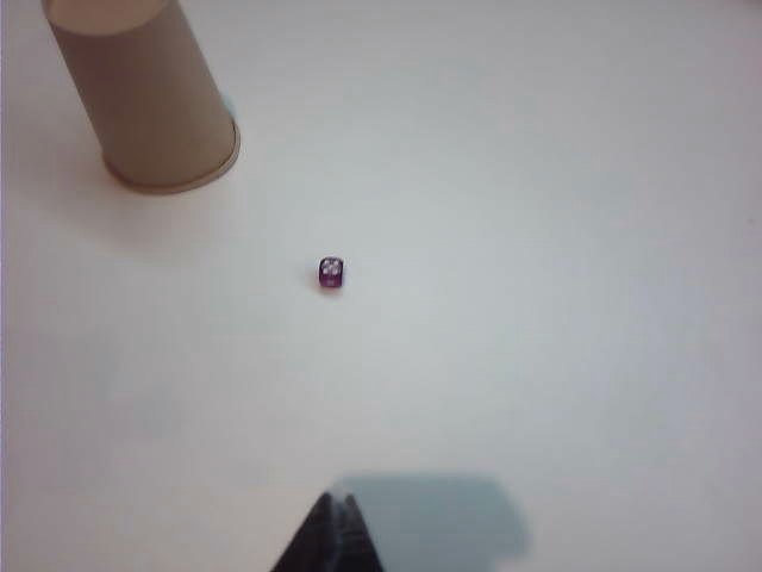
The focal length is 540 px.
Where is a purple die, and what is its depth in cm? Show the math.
Pixel: (331, 267)
Opposite edges: (330, 257), (330, 287)
Apparent size = 287 − 257 = 30 px
True size ≈ 1.5 cm
Depth = focal length × true size / apparent size = 540 × 1.5 / 30 = 27.0 cm
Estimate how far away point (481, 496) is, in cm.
24.1
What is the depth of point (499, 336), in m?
0.275
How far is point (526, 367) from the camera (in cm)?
26.8
